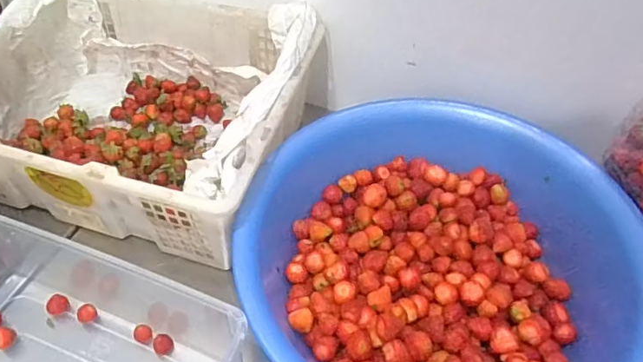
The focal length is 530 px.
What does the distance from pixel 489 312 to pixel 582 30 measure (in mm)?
357

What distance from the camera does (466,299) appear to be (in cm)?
59.6

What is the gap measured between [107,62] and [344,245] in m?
0.58

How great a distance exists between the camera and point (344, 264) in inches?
24.10

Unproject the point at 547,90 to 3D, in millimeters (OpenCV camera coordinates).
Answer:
(297, -120, 725)

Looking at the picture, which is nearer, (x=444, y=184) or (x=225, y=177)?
(x=225, y=177)

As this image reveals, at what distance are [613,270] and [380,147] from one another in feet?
0.96

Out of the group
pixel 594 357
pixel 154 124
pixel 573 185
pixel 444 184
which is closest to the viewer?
pixel 594 357

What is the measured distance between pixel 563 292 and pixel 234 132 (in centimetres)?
41.0

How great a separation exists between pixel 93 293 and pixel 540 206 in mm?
554

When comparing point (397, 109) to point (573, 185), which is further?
point (397, 109)

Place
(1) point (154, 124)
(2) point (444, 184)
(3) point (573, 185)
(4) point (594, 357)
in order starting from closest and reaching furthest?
(4) point (594, 357), (3) point (573, 185), (2) point (444, 184), (1) point (154, 124)

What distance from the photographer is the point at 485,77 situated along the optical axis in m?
0.78

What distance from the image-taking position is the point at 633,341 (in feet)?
1.72

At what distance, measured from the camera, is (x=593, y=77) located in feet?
2.21

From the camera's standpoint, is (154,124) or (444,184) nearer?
(444,184)

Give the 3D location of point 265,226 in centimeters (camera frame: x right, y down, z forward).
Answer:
(-6.4, 5.1, 60.5)

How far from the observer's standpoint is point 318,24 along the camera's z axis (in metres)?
0.71

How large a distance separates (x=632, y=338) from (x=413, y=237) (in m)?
0.23

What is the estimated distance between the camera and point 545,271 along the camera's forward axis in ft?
2.06

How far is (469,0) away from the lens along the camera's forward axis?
2.488 ft

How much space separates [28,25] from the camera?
30.29 inches

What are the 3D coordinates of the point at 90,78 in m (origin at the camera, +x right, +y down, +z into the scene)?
(-0.414, -0.183, 0.918)
